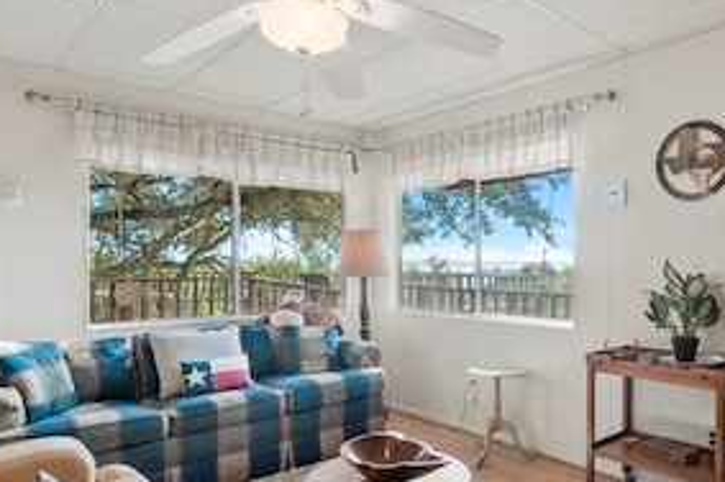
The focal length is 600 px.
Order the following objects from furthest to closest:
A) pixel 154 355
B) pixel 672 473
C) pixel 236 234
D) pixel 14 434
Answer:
pixel 236 234 > pixel 154 355 > pixel 14 434 > pixel 672 473

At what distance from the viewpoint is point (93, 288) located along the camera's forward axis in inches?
160

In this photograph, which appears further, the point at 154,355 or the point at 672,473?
the point at 154,355

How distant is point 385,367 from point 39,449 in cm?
298

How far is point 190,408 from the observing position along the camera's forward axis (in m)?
3.30

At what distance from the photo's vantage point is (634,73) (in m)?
3.06

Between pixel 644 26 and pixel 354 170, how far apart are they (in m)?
2.70

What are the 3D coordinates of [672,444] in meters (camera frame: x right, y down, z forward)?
(1.54, 1.00, 2.68)

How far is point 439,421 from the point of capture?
4338mm

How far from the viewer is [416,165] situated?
4562 millimetres

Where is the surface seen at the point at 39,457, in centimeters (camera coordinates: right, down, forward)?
(-106, 75, 227)

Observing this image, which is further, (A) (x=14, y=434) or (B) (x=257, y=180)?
(B) (x=257, y=180)

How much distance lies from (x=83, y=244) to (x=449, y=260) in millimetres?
2385

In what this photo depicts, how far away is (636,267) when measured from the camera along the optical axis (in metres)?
3.04

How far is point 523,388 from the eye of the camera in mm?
3694

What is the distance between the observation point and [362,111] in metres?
4.54

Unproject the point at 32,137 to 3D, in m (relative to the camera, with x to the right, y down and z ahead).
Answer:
(-1.82, -0.59, 3.83)

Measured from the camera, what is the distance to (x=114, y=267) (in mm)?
4154

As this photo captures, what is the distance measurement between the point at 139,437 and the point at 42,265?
1.32 m

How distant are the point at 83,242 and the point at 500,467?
2.86 metres

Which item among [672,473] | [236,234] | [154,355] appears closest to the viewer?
[672,473]

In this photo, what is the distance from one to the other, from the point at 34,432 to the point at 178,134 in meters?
2.00
